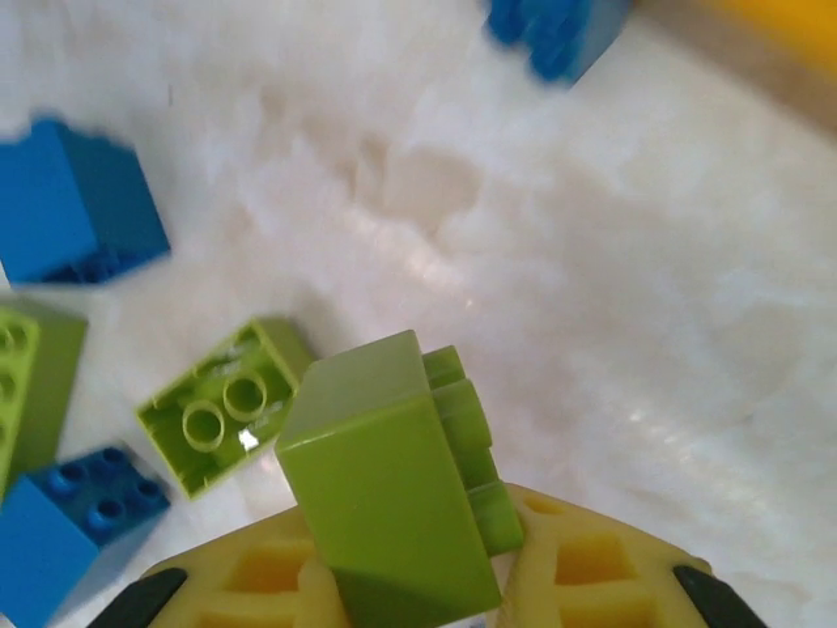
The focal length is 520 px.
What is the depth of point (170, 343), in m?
0.171
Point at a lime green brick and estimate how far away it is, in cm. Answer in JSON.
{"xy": [382, 450], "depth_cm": 6.0}
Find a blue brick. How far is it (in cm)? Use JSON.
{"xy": [80, 221], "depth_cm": 13.9}
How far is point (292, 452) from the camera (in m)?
0.059
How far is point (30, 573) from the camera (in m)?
0.147
